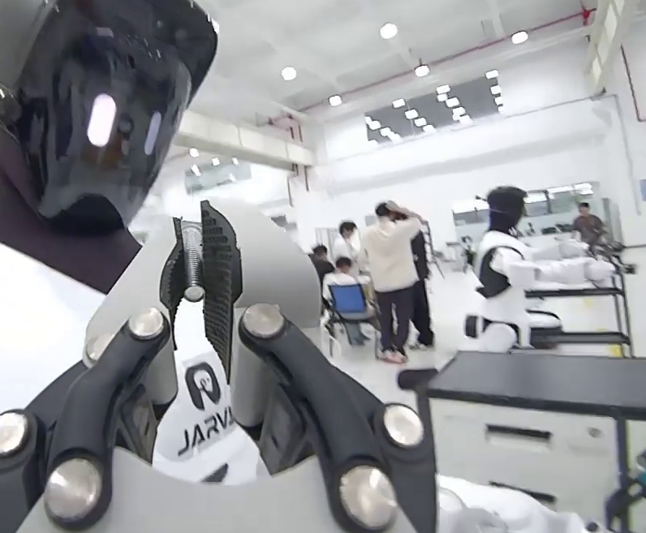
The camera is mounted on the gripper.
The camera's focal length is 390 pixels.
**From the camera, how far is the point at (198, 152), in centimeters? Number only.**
630.6

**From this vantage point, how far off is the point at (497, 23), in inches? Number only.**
214.9

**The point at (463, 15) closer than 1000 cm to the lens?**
Yes.

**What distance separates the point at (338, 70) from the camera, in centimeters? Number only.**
596.4

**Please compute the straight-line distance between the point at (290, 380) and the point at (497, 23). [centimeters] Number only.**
671.2

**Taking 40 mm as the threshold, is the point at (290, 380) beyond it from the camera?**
Yes.

